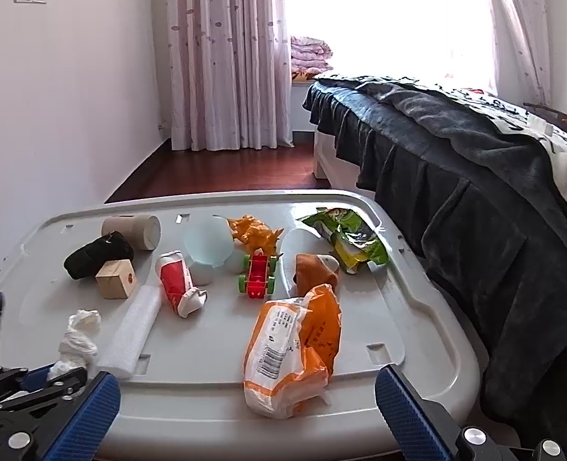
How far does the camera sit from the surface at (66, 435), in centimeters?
5.4

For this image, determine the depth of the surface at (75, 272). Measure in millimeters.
344

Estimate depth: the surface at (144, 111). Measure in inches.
65.8

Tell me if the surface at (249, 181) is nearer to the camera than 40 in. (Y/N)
N.

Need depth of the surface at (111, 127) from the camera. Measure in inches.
50.1

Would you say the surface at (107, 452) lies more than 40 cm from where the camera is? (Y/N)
N.

